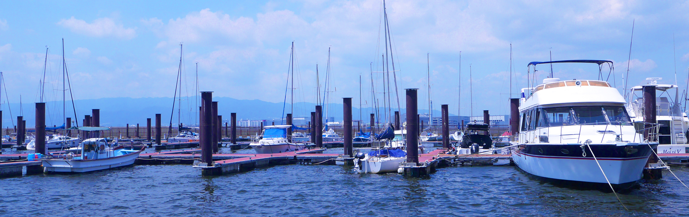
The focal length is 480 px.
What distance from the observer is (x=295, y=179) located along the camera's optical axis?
859 inches

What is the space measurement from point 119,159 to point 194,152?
792 cm

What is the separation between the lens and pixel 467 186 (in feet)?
63.0

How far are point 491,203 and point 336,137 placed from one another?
42274 millimetres

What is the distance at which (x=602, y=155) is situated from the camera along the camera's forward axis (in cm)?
1448

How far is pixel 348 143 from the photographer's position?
26.9m

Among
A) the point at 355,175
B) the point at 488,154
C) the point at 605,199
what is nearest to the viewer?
the point at 605,199

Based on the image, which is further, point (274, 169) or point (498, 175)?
point (274, 169)

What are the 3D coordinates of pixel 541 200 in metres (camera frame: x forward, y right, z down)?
(15.57, 6.41, 3.00)

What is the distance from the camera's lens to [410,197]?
16.8 m

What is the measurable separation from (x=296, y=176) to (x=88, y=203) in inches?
366

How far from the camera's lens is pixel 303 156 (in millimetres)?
28828

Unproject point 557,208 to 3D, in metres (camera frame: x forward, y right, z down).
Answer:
(14.23, 6.35, 2.99)

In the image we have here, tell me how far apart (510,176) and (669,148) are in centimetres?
974

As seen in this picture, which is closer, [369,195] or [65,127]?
[369,195]

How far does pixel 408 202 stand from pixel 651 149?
7.84 m

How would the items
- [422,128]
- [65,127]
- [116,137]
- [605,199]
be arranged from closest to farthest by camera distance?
[605,199]
[116,137]
[65,127]
[422,128]

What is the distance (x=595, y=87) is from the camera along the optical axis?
56.1 feet

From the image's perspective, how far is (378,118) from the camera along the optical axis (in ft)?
117

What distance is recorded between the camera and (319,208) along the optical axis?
15438 mm

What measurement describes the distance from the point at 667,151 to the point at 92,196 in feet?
88.7

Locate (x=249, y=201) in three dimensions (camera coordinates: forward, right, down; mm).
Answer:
(16609, -3309, 3241)

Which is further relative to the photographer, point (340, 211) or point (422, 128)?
point (422, 128)
